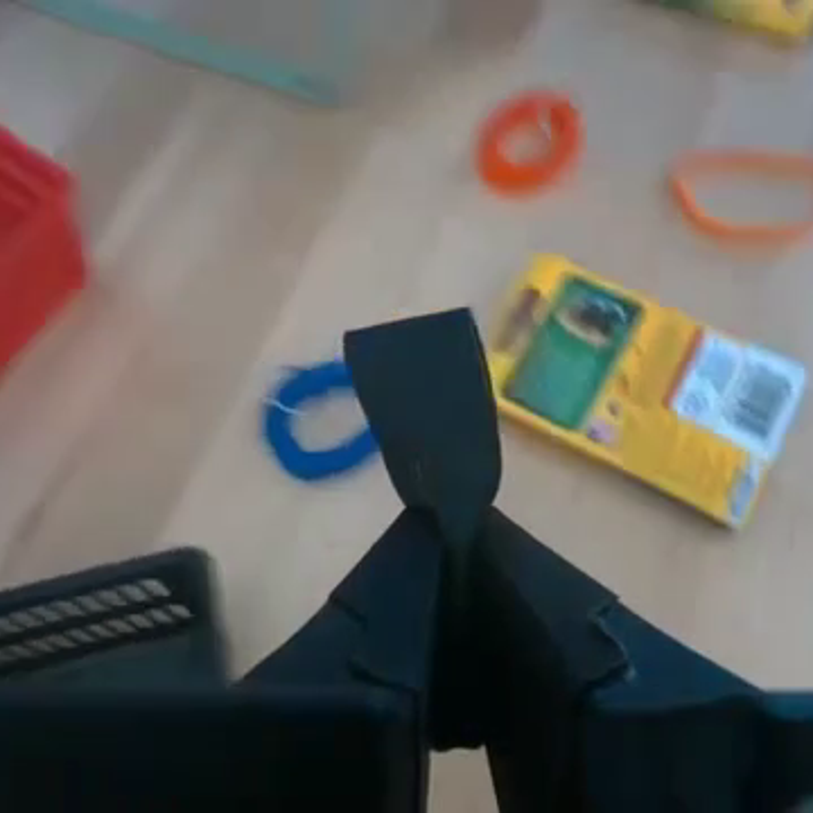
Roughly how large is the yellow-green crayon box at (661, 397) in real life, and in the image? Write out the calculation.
True size ~ 11.1 cm
Edge pixels: (499, 320), (774, 451)
Size in pixels = sqrt((774 - 499)**2 + (451 - 320)**2) = 305 px
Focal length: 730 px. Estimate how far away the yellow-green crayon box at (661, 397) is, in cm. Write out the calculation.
Distance = focal length * true size / size in pixels = 730 * 11.1 / 305 = 26.6 cm
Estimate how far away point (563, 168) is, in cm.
32.9
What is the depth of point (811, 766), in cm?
3.5
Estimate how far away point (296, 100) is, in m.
0.353
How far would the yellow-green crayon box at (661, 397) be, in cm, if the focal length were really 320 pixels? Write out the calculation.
Distance = focal length * true size / size in pixels = 320 * 11.1 / 305 = 11.6 cm
